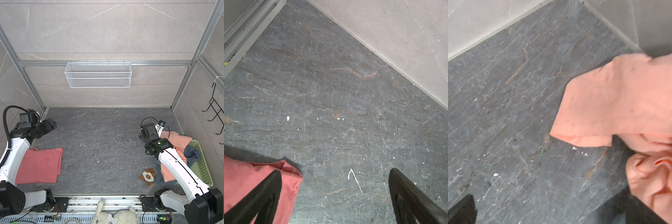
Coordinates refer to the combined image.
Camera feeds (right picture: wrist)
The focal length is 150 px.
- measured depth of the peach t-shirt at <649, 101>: 198 mm
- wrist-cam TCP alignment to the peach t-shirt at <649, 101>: 130 mm to the right, 14 mm up
